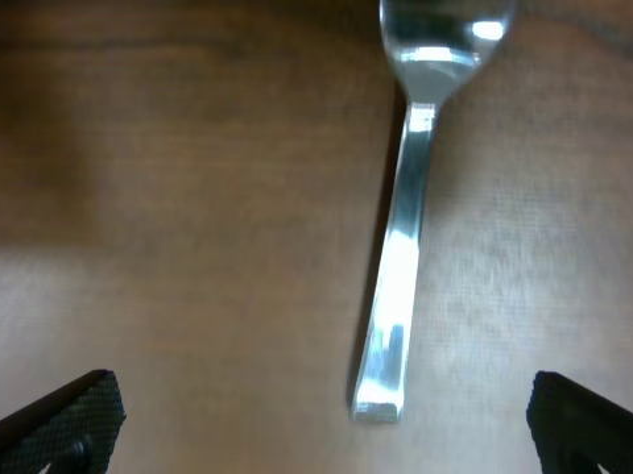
What's the z-distance of point x=412, y=158 from the camera?
[A] 16.1 centimetres
[B] 11.2 centimetres
=> [B]
I want the one farther from the camera, point x=587, y=441 or point x=384, y=368.
[A] point x=587, y=441
[B] point x=384, y=368
=> [B]
Measured from the camera, is point x=360, y=42 farther than point x=462, y=260?
[A] Yes
[B] No
=> [B]
Give me the direct distance from point x=37, y=360 to point x=360, y=42.
[A] 15.7 centimetres
[B] 31.8 centimetres
=> [A]
Camera-to-point x=139, y=416 range?
[A] 5.4 centimetres
[B] 17.0 centimetres
[C] 30.2 centimetres
[D] 9.6 centimetres
=> [B]
From this vantage point, how far off is point x=37, y=360?
[A] 15.8 centimetres
[B] 27.3 centimetres
[C] 81.3 centimetres
[D] 47.1 centimetres
=> [A]
